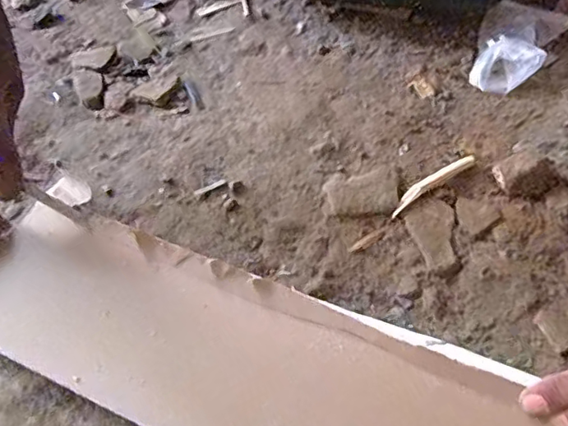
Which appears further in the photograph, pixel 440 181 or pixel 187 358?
pixel 440 181

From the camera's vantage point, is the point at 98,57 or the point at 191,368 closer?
the point at 191,368

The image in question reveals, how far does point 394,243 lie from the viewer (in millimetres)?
418

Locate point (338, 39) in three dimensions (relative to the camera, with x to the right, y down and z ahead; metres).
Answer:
(0.054, -0.175, 0.559)

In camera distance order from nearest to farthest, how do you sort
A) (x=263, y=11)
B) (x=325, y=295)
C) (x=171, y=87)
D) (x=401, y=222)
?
(x=325, y=295), (x=401, y=222), (x=171, y=87), (x=263, y=11)

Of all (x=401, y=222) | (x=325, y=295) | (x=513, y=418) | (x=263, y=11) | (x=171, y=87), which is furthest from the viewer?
(x=263, y=11)

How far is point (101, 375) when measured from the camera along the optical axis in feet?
1.075

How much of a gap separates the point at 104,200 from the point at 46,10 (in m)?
0.290

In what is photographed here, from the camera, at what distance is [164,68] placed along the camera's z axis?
52.6 centimetres

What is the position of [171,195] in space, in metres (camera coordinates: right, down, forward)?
(-0.089, -0.014, 0.433)

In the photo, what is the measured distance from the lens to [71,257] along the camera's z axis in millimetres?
380

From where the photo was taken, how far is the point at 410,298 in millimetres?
393

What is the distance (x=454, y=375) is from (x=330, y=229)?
0.141 metres

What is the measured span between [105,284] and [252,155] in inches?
6.45

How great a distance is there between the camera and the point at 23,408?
0.324m

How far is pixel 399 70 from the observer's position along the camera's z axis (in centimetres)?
53.5

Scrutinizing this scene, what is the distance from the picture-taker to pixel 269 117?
0.485m

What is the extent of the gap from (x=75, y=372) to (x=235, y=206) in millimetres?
169

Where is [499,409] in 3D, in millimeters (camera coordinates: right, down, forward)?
(123, 112, 321)

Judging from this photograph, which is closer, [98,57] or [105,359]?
[105,359]

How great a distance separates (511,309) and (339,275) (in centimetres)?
11.9

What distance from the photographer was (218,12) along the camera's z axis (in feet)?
1.926

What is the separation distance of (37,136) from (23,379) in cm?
21.8
